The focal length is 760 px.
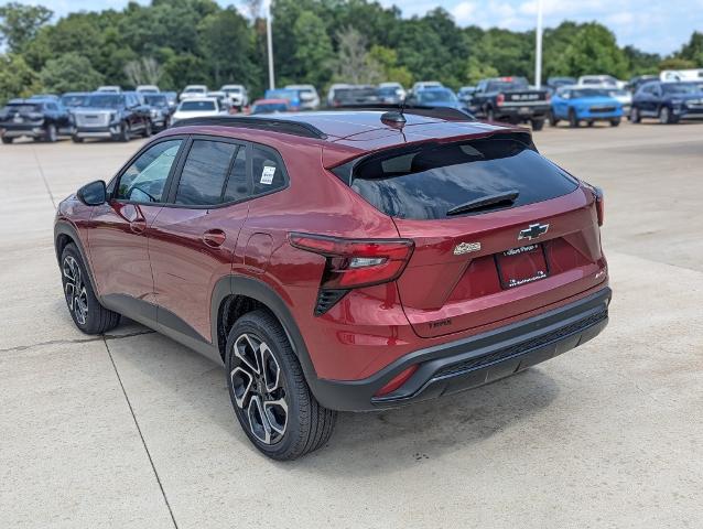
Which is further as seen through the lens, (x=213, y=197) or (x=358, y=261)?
(x=213, y=197)

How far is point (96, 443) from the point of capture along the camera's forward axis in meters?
4.13

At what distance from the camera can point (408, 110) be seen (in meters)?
4.65

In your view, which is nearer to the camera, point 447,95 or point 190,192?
point 190,192

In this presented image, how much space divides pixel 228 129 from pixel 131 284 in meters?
1.35

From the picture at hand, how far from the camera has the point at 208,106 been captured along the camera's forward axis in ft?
92.4

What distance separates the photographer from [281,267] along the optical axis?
3498 millimetres

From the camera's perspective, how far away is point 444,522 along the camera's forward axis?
10.7ft

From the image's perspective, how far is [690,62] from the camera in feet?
198

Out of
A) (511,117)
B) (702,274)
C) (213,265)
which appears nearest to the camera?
(213,265)

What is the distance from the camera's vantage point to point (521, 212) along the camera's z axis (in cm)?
357

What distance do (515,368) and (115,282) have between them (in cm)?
295

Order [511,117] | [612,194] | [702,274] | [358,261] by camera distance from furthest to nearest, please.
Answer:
[511,117], [612,194], [702,274], [358,261]

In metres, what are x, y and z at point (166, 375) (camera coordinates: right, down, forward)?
(-1.23, 0.74, 5.07)

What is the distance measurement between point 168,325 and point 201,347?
1.35ft

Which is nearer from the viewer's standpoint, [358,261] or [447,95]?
[358,261]

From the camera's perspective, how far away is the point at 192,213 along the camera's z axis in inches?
168

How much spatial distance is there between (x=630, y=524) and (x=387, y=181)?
5.93ft

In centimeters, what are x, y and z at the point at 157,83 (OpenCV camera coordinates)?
(-1978, -1843, 7756)

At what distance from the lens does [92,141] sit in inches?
1177

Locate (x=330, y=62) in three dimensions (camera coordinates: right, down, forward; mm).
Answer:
(-2171, -20431, 77062)

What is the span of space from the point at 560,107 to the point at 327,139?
89.6ft

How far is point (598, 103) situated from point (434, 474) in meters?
26.6
